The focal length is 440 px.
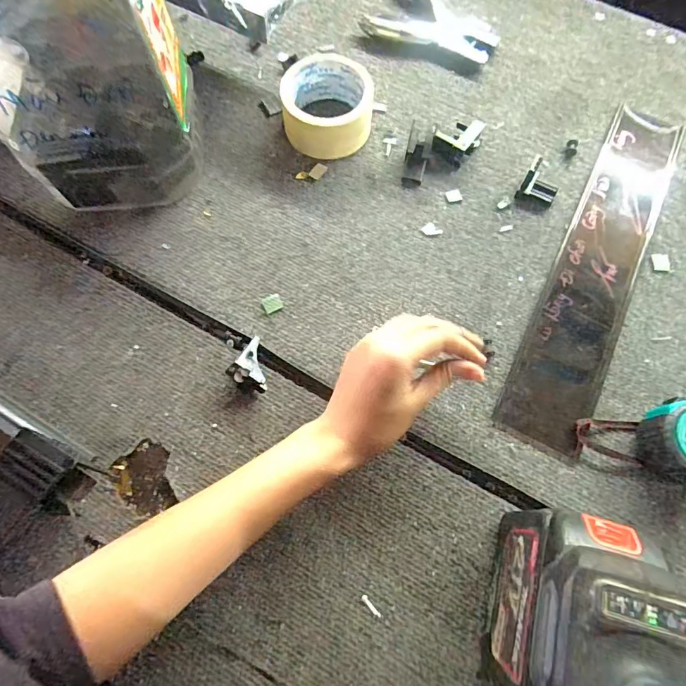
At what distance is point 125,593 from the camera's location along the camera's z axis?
0.843 ft

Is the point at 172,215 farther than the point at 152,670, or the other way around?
the point at 172,215

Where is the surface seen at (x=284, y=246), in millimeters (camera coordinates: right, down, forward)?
(-58, -95, 436)

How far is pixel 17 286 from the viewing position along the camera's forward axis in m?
0.423

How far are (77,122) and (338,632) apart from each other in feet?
1.462

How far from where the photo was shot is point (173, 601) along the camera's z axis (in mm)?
278

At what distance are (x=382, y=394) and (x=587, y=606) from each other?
157 mm

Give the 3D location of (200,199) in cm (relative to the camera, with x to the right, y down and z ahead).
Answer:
(-14.7, -14.8, 45.5)

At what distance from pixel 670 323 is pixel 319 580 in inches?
15.36

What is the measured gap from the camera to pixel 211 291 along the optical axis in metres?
0.416

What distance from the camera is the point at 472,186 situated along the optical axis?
1.537ft

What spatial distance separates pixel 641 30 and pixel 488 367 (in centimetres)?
53.0

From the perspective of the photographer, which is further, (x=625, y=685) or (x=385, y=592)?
(x=385, y=592)

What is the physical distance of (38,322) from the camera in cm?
40.8

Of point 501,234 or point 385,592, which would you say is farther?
point 501,234

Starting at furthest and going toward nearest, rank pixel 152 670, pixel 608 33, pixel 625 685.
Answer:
pixel 608 33 → pixel 152 670 → pixel 625 685

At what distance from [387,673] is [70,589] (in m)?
0.221

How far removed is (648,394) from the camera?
385 millimetres

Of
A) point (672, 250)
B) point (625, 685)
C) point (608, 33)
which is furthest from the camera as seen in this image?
point (608, 33)

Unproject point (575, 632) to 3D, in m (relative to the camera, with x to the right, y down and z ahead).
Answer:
(0.115, 0.143, 0.219)

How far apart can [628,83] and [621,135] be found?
0.093 meters

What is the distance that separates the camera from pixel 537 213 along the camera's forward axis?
45.8 centimetres

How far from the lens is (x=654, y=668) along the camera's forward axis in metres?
0.206
